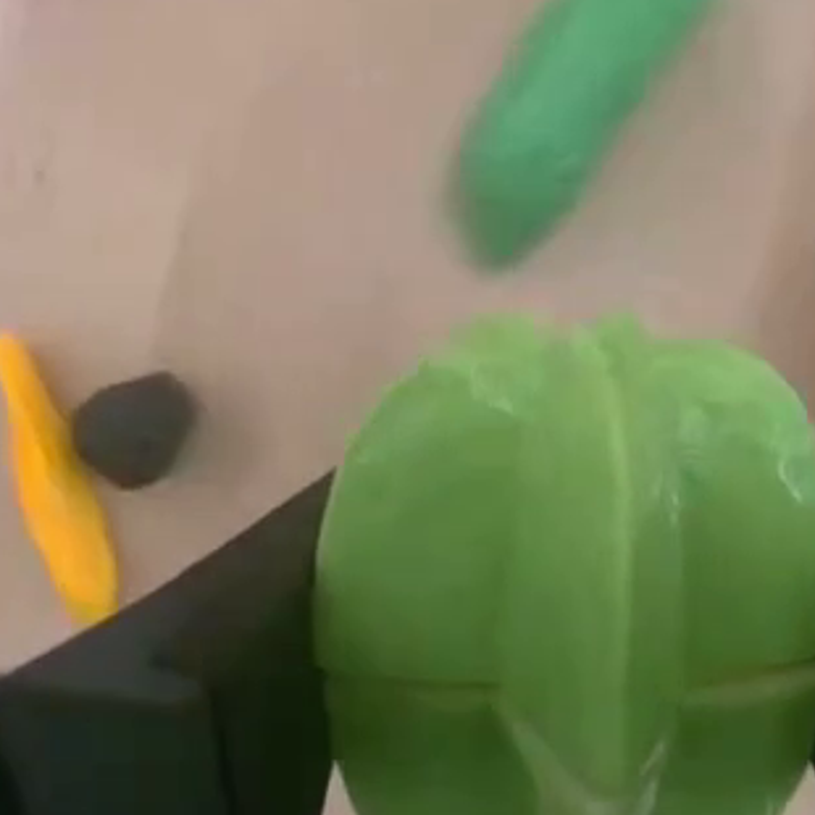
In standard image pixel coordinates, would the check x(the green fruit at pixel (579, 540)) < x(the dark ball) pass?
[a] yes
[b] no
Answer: b
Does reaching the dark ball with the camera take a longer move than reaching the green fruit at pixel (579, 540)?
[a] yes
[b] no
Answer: a
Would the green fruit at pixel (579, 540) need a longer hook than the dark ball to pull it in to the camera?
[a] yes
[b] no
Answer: b
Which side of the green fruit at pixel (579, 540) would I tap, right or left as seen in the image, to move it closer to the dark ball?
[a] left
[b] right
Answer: b
